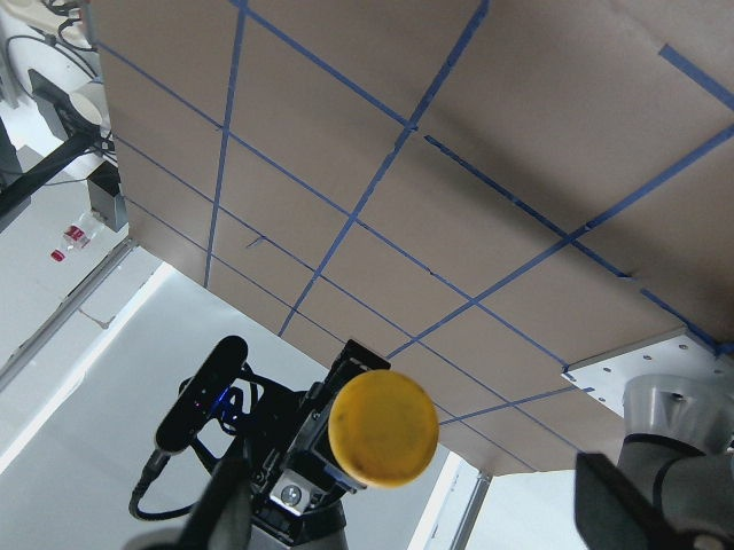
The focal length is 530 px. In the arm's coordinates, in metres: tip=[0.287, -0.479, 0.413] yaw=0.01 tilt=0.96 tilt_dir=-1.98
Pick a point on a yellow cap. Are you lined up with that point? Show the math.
Yellow cap: pixel (382, 427)
Spot straight below the gripper: (415, 459)
Error right in the picture ≈ -0.013 m
Error up in the picture ≈ -0.001 m
Picture right, in the arm's axes = (cos(yaw), sin(yaw)) = (cos(0.01), sin(0.01)) = (1.000, 0.010)
Picture up, in the arm's axes = (-sin(yaw), cos(yaw)) = (-0.010, 1.000)
Move = error right × picture right + error up × picture up = -0.013 × (1.000, 0.010) + (-0.001) × (-0.010, 1.000) = (-0.013, -0.001) m
Target = tip + move = (0.287, -0.479) + (-0.013, -0.001) = (0.274, -0.480) m
Distance to move = √((-0.013)² + (-0.001)²) = 0.013 m
Lined up (within 0.02 m)? 0.013 < 0.02, so yes
